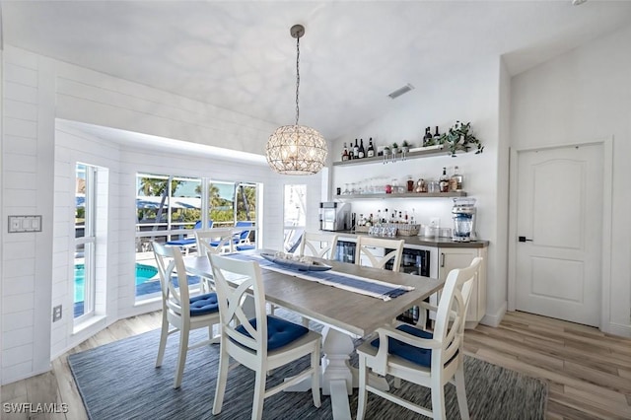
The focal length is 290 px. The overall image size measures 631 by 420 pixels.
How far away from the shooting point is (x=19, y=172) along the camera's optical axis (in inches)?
87.7

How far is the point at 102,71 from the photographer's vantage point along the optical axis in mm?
2559

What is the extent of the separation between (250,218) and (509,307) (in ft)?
13.1

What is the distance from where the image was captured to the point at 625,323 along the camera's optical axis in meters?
3.12

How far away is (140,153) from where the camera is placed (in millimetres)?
3588

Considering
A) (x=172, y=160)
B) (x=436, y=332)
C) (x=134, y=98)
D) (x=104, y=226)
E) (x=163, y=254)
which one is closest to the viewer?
(x=436, y=332)

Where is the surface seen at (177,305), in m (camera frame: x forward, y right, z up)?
(2.27, -1.06, -0.73)

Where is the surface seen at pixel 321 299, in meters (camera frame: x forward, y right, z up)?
(1.68, 0.04, -0.51)

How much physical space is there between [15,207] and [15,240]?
0.25 meters

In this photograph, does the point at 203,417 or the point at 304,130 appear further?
the point at 304,130

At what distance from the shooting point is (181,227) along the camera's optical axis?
13.4ft

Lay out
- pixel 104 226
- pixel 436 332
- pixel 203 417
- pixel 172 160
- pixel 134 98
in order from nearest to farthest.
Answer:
pixel 436 332
pixel 203 417
pixel 134 98
pixel 104 226
pixel 172 160

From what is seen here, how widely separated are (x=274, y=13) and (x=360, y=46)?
953 mm

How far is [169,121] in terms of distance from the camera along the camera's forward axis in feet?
9.87

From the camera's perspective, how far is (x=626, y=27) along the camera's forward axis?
10.4 ft

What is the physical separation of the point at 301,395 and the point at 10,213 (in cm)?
253

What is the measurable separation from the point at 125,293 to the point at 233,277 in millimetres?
2236

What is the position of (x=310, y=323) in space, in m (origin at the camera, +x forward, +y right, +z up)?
(3.39, -0.06, -1.31)

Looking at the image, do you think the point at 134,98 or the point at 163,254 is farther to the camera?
the point at 134,98

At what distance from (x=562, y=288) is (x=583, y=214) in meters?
0.91

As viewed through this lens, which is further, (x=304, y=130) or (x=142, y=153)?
(x=142, y=153)

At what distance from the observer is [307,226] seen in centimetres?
521

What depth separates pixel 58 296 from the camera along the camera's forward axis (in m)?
2.67
